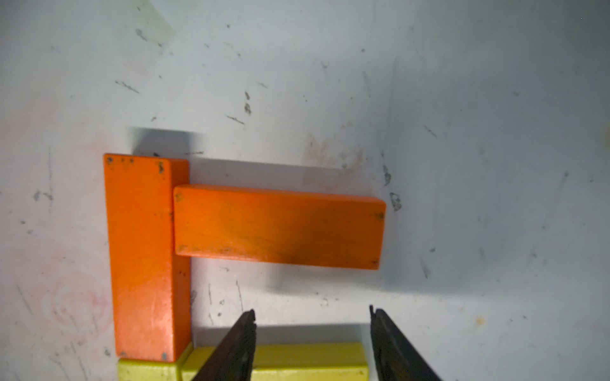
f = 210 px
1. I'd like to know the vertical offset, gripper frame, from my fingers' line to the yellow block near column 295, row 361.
2.7 centimeters down.
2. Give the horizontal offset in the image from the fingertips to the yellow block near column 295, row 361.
0.7 centimeters to the left.
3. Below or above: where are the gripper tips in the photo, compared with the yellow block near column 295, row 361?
Above.
